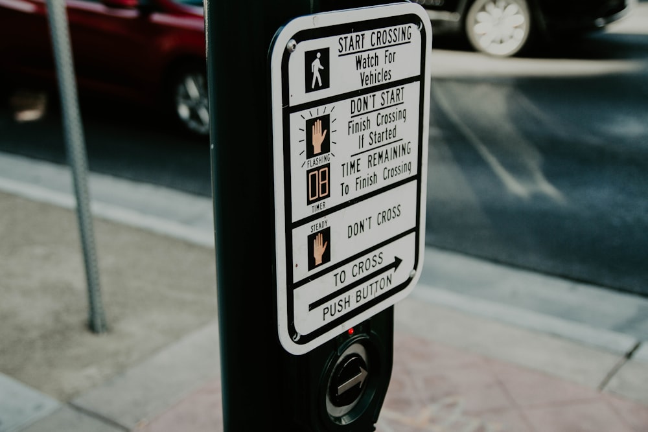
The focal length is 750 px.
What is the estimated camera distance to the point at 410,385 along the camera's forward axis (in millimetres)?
3701

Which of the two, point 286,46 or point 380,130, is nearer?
point 286,46

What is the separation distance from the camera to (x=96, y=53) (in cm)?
823

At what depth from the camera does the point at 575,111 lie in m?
8.23

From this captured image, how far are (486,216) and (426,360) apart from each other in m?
2.26

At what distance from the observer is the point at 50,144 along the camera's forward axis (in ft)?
26.2

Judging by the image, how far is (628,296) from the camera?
4723mm

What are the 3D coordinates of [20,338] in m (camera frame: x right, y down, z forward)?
(-1.68, 0.68, 4.17)

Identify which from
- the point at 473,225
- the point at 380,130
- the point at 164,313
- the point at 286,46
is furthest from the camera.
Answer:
the point at 473,225

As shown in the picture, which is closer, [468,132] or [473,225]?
[473,225]

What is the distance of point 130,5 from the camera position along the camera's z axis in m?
7.86

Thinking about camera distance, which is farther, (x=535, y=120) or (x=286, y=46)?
(x=535, y=120)

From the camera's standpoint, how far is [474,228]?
5.74 meters

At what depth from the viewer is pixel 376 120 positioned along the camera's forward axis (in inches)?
59.7

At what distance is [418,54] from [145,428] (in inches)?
95.3

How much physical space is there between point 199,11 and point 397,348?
4.82 m

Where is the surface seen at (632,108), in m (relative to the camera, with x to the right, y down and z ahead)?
(3.39, -1.18, 8.30)

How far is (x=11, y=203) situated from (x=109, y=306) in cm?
222

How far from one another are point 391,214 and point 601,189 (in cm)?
514

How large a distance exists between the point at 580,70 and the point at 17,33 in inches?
277

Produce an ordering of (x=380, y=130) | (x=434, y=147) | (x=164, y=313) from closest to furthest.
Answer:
(x=380, y=130), (x=164, y=313), (x=434, y=147)

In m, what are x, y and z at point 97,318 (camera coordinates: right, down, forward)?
(-1.25, 0.57, 4.18)

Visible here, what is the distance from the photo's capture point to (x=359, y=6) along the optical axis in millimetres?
1425
